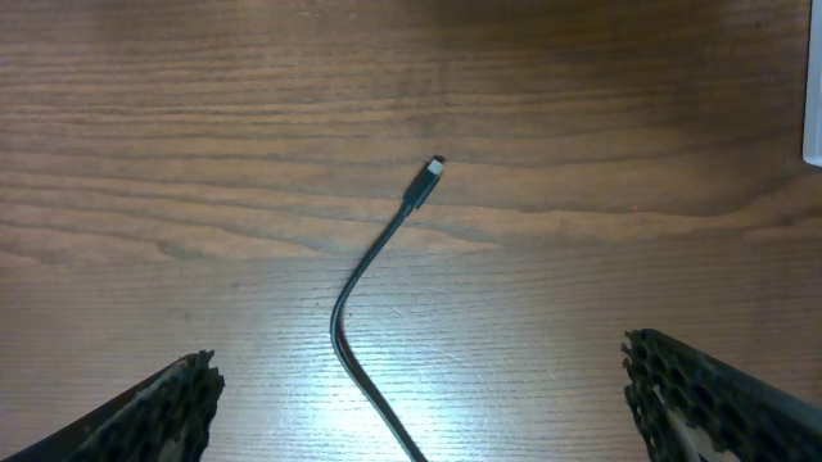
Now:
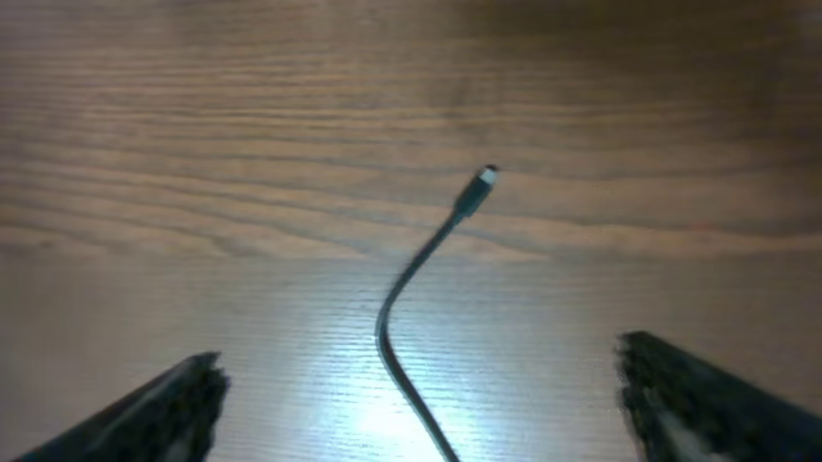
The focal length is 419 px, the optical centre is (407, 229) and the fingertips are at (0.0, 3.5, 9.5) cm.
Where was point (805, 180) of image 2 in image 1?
[730, 162]
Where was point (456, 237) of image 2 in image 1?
[407, 230]
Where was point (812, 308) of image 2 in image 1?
[742, 284]
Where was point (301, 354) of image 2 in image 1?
[255, 357]
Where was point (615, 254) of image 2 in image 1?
[562, 240]
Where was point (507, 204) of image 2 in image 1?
[456, 194]
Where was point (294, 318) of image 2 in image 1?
[246, 321]
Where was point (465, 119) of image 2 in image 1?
[410, 111]
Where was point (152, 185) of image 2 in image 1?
[85, 189]
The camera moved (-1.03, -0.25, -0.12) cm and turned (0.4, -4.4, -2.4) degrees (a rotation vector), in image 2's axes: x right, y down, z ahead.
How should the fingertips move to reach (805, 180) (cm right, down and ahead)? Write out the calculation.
Match in image 1: (730, 162)
Lens distortion: small
Without the rotation = (730, 162) rotated by (-0.4, 4.4, 2.4) degrees = (787, 176)
Parallax in x = 787 - 805 = -18 px
Pixels from centre = 787 - 407 = 380 px
Depth = (focal length · move right - pixels from centre · move ahead) / parallax = (419 · (-1.03) - 380 · (-0.12)) / (-18) = (-431.57 - (-45.6)) / (-18) = -385.97 / (-18) = 21.4 cm
Right of the camera ≈ 20.6 cm
Down from the camera ≈ -2.5 cm
From the fingertips = (right, down, depth) - fingertips = (20.6, -2.5, 21.4) - (0.0, 3.5, 9.5) = (20.6, -6.0, 11.9) cm
Is that point where the fingertips would close? no
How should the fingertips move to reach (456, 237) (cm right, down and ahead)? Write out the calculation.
Match in image 1: (407, 230)
Lens distortion: small
Without the rotation = (407, 230) rotated by (-0.4, 4.4, 2.4) degrees = (439, 234)
Parallax in x = 439 - 456 = -17 px
Pixels from centre = 439 - 407 = 32 px
Depth = (focal length · move right - pixels from centre · move ahead) / parallax = (419 · (-1.03) - 32 · (-0.12)) / (-17) = (-431.57 - (-3.84)) / (-17) = -427.73 / (-17) = 25.2 cm
Right of the camera = (x - centre x) · depth / focal length = (456 - 407) · 25.2 / 419 = 2.9 cm
Down from the camera = (y - centre y) · depth / focal length = (237 - 229) · 25.2 / 419 = 0.5 cm
From the fingertips = (right, down, depth) - fingertips = (2.9, 0.5, 25.2) - (0.0, 3.5, 9.5) = (2.9, -3.0, 15.7) cm
Is that point where the fingertips would close? no
